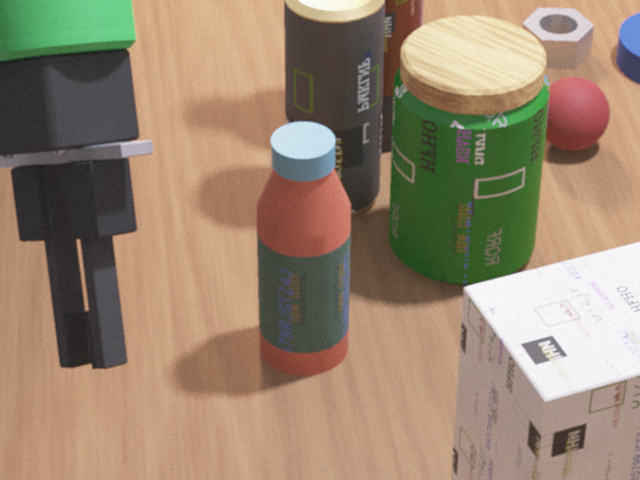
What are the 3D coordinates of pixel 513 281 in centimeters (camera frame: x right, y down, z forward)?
(7.7, 1.7, 73.0)

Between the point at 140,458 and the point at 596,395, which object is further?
the point at 140,458

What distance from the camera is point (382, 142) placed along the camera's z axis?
1.06 metres

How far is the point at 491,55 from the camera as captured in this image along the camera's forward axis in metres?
0.92

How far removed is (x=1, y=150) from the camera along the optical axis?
78.2 cm

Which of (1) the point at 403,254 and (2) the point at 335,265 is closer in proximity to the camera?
(2) the point at 335,265

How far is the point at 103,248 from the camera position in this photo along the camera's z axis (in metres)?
0.79

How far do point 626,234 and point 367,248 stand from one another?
14.4cm

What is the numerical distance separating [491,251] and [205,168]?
0.19 m

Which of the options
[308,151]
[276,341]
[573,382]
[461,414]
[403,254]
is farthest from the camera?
[403,254]

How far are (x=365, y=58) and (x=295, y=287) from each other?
5.67 inches

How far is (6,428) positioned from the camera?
88.5 cm

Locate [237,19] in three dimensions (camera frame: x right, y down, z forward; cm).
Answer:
(-5.4, -14.3, 118.4)

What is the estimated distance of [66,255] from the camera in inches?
31.57

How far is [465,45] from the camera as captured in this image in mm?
926

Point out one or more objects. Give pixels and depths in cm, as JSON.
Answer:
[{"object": "nut", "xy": [561, 35], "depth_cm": 113.1}, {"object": "jar", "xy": [467, 149], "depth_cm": 91.0}]

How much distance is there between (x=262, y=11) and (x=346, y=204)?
1.147ft

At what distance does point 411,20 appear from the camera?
40.20 inches
